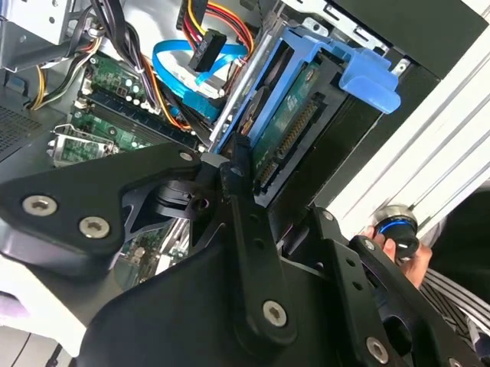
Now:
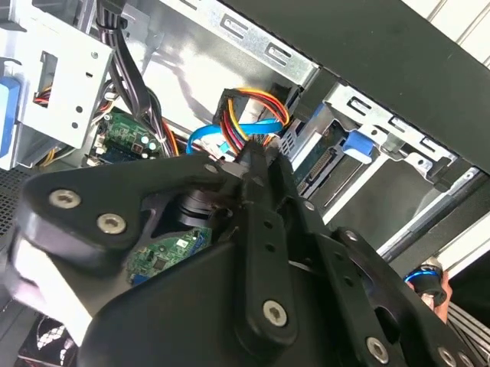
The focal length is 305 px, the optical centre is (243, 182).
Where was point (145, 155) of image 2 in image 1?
[129, 98]
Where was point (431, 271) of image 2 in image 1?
[406, 222]
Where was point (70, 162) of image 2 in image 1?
[60, 109]
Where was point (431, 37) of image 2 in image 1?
out of view
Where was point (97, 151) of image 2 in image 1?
[84, 92]
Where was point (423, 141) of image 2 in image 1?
[356, 30]
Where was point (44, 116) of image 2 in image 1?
[24, 11]
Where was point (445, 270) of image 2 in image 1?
[420, 224]
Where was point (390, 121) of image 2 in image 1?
[325, 9]
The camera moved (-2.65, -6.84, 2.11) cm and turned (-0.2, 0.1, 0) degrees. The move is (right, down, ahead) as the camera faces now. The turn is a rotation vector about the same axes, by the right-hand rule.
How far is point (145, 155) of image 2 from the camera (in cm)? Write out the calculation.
Same point in image 1: (129, 98)
Lens distortion: small
Without the rotation = (129, 98) rotated by (0.2, -0.1, 0) degrees = (128, 97)
Shift in y = 97 − 155 = -58 px
Pixels from centre = 97 − 182 = -85 px
Depth = (focal length × move down − pixels from centre × move ahead) ÷ shift = (305 × (-6.84) − (-85) × 2.11) ÷ (-58) = (-2086.2 − (-179.35)) ÷ (-58) = -1906.85 ÷ (-58) = 32.9 cm
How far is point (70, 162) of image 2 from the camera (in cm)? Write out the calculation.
Same point in image 1: (60, 109)
Lens distortion: small
Without the rotation = (60, 109) rotated by (0.2, -0.1, 0) degrees = (59, 108)
Shift in y = 108 − 162 = -54 px
Pixels from centre = 108 − 182 = -74 px
Depth = (focal length × move down − pixels from centre × move ahead) ÷ shift = (305 × (-6.84) − (-74) × 2.11) ÷ (-54) = (-2086.2 − (-156.14)) ÷ (-54) = -1930.06 ÷ (-54) = 35.7 cm
